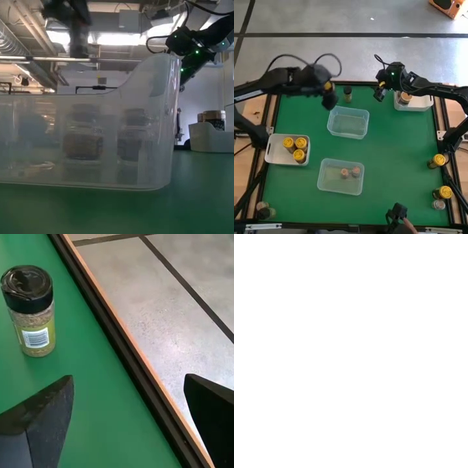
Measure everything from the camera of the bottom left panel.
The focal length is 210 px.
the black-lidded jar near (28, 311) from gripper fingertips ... 5.0 inches.
